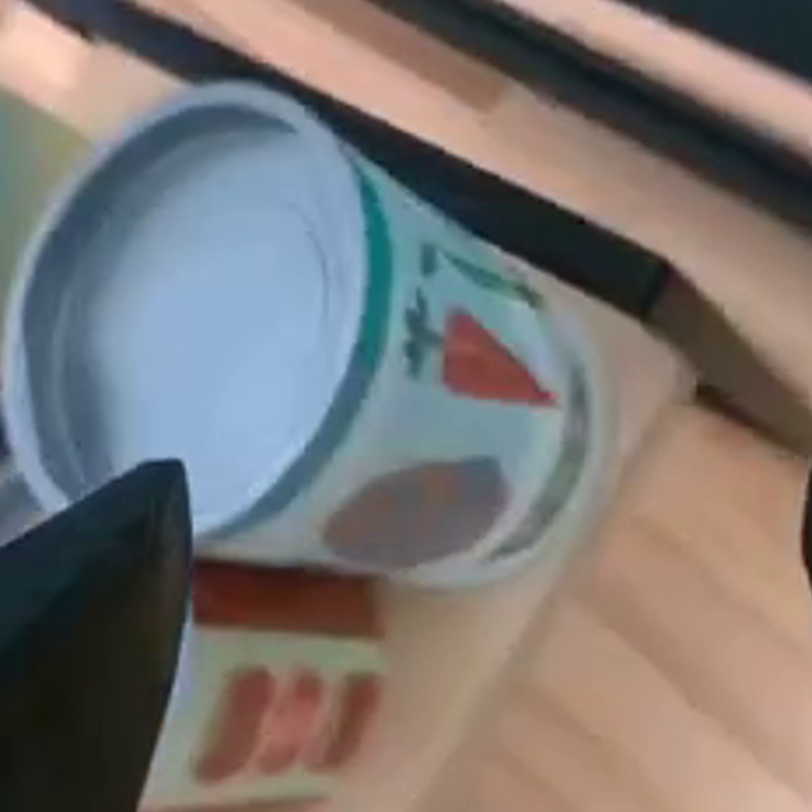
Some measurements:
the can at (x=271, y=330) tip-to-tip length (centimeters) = 10.6
